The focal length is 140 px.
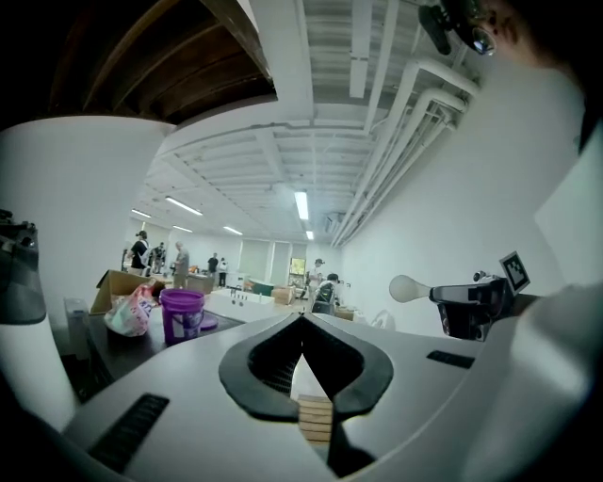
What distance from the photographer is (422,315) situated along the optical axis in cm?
98.3

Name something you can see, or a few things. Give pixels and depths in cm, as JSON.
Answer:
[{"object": "purple detergent tub", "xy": [182, 313], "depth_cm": 36.1}]

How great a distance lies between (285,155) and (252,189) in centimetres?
126.4

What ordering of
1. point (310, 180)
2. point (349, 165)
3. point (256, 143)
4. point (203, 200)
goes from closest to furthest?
point (256, 143), point (349, 165), point (310, 180), point (203, 200)

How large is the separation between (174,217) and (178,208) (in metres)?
0.579

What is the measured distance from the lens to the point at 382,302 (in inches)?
69.54

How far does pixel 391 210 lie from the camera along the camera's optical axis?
187.3cm

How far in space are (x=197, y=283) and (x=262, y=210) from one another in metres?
3.081

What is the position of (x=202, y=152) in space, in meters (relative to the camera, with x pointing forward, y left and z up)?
(1.649, 1.441, 1.350)

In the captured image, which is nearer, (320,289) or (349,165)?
(349,165)

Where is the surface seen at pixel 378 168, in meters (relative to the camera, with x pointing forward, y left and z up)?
(1.365, -0.874, 0.828)

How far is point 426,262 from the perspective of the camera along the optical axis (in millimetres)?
1071

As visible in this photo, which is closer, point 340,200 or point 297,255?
point 340,200

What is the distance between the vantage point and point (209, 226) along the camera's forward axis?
14.545 ft

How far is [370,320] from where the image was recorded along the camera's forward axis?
199.3 centimetres

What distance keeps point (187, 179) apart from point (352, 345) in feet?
10.270

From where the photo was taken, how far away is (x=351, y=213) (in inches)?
101.49

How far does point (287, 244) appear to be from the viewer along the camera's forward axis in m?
5.036
